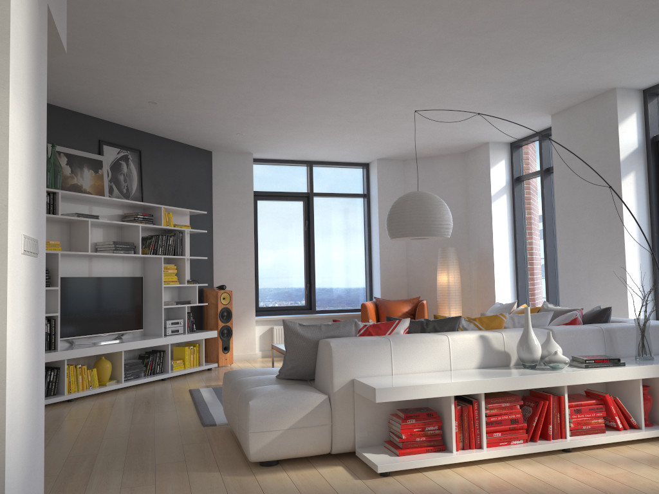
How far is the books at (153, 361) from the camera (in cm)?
660.8
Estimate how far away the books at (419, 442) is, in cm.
344.5
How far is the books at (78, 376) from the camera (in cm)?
564.1
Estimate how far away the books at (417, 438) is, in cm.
343.6
